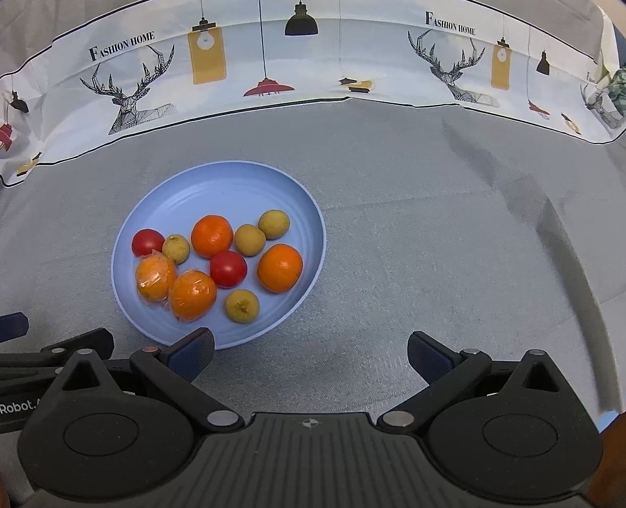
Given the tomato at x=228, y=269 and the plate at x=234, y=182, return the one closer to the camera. The tomato
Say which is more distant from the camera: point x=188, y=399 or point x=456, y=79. Point x=456, y=79
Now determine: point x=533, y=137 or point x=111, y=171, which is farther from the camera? Point x=533, y=137
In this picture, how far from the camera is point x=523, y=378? 0.062 m
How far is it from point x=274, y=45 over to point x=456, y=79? 0.381 m
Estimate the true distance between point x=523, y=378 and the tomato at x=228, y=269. 0.214 m
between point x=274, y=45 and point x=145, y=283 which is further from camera Point x=274, y=45
